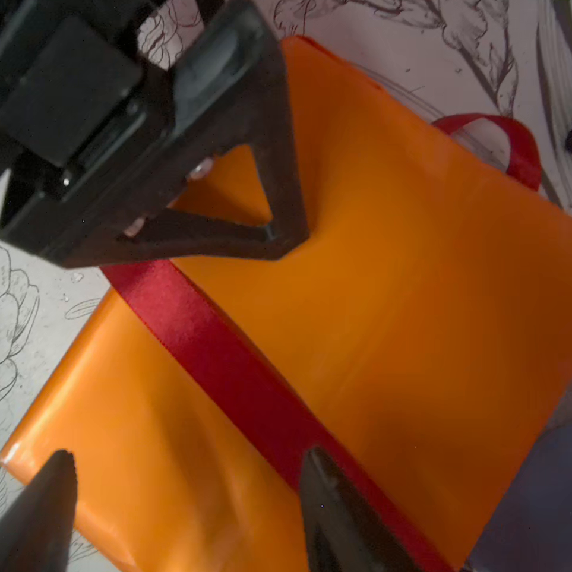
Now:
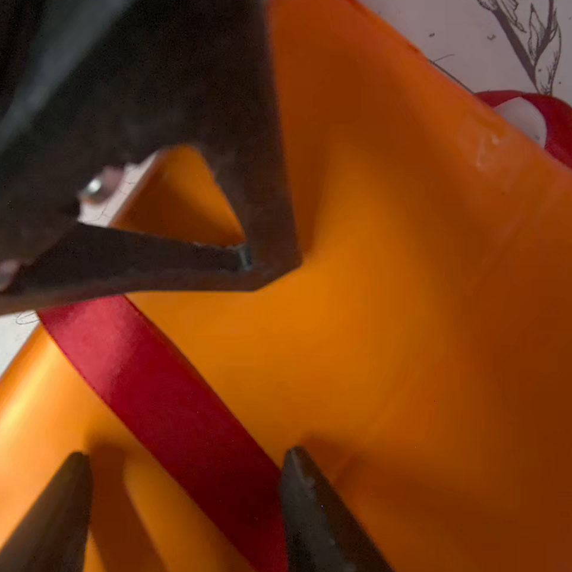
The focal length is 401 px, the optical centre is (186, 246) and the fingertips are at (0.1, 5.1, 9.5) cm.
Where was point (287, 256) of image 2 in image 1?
[299, 229]
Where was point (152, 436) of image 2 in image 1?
[203, 375]
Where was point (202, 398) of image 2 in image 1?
[239, 343]
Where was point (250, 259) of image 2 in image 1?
[274, 232]
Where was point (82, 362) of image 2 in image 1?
[142, 313]
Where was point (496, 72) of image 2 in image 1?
[464, 99]
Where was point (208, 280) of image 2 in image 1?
[245, 247]
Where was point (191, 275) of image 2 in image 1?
[234, 243]
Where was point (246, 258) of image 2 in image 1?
[270, 231]
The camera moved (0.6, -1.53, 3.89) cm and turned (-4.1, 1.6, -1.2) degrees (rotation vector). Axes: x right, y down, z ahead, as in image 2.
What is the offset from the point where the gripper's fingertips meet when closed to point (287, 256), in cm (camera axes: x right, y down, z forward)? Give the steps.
Same point in image 1: (299, 229)
Lens distortion: small
Without the rotation = (299, 229) rotated by (4.1, -1.6, 1.2) degrees = (288, 203)
Disparity in y = 203 - 256 = -53 px
Pixels from centre = 203 - 246 = -43 px
Depth = (focal length * move down - pixels from centre * move ahead) / disparity = (401 * (-1.53) - (-43) * 3.89) / (-53) = (-613.53 - (-167.27)) / (-53) = -446.26 / (-53) = 8.4 cm
Right of the camera = (x - centre x) * depth / focal length = (287 - 186) * 8.4 / 401 = 2.1 cm
Down from the camera = (y - centre y) * depth / focal length = (256 - 246) * 8.4 / 401 = 0.2 cm
From the fingertips = (right, down, depth) - fingertips = (2.1, 0.2, 8.4) - (0.1, 5.1, 9.5) = (2.0, -4.9, -1.1) cm
If I closed now, would that point be between the fingertips? no
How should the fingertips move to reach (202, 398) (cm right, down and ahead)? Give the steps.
Same point in image 1: (239, 343)
Lens distortion: small
Without the rotation = (239, 343) rotated by (4.1, -1.6, 1.2) degrees = (225, 314)
Disparity in y = 314 - 398 = -84 px
Pixels from centre = 314 - 246 = 68 px
Depth = (focal length * move down - pixels from centre * move ahead) / disparity = (401 * (-1.53) - 68 * 3.89) / (-84) = (-613.53 - 264.52) / (-84) = -878.05 / (-84) = 10.5 cm
Right of the camera ≈ 0.4 cm
Down from the camera ≈ 3.7 cm
From the fingertips = (right, down, depth) - fingertips = (0.4, 3.7, 10.5) - (0.1, 5.1, 9.5) = (0.3, -1.4, 1.0) cm
If I closed now, would that point be between the fingertips? maybe
